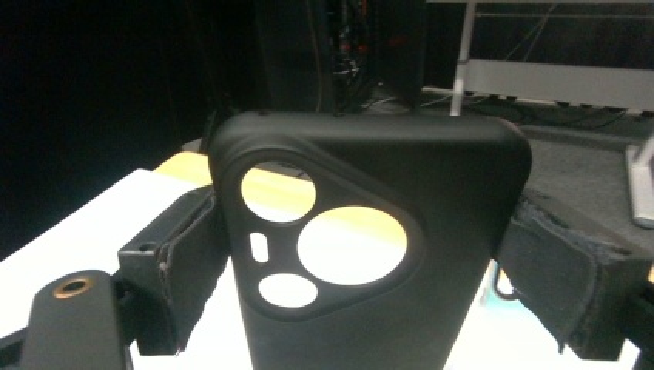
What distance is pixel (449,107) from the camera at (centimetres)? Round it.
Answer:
188 cm
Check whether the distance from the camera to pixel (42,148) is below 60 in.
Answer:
yes
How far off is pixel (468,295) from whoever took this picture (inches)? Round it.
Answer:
4 in
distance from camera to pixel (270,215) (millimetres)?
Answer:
494 mm
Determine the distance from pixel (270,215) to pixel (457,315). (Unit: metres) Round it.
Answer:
0.41 m
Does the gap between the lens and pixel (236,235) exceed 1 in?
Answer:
yes
